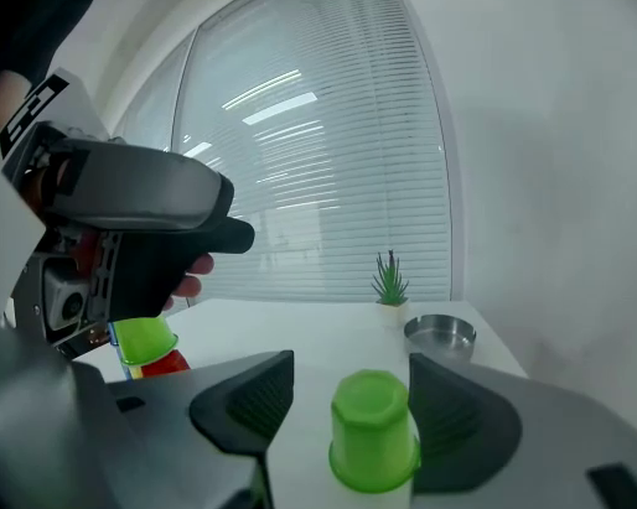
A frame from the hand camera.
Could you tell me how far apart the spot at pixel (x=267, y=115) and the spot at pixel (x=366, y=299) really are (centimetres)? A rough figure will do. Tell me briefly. Roughly 63 centimetres.
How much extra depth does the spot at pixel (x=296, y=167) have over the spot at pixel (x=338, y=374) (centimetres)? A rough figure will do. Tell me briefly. About 30 centimetres further away.
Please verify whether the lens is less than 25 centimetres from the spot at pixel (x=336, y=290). no
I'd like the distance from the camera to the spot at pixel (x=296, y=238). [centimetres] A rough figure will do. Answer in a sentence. Its depth is about 54 centimetres.
